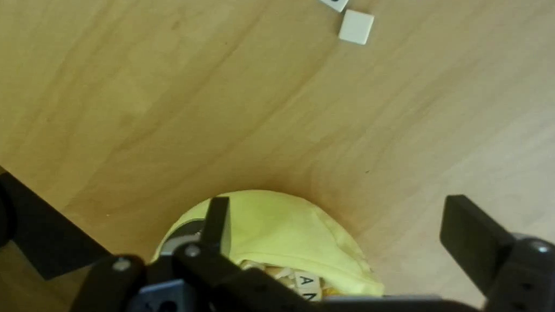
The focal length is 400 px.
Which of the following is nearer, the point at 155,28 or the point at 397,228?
the point at 155,28

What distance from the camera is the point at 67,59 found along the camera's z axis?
28.8 centimetres

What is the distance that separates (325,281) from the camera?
0.904 ft

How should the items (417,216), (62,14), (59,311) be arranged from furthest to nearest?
(59,311), (417,216), (62,14)

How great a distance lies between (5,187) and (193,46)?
3.903ft

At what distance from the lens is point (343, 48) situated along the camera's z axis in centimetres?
26.9

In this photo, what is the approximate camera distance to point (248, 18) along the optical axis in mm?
267

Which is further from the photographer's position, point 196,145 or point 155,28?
point 196,145

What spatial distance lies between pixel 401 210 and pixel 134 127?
21.8 cm

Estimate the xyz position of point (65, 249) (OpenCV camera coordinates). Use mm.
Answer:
(-681, 300, 1245)

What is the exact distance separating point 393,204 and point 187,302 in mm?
229

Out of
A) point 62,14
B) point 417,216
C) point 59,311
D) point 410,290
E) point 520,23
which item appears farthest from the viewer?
point 59,311

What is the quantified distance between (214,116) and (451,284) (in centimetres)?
24.0

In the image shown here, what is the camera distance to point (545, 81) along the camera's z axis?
0.267 metres

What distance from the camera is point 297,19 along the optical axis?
0.867 feet

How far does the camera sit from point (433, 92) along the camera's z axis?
0.905ft

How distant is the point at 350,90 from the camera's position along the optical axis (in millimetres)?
280

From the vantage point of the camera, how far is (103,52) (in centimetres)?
28.4

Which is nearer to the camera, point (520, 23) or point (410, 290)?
point (520, 23)

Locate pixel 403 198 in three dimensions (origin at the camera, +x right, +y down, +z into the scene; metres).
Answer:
(0.097, 0.033, 0.309)

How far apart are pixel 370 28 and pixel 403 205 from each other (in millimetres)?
136

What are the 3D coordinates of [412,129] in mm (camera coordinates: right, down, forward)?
(96, -19, 287)

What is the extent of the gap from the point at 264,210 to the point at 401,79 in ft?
0.429
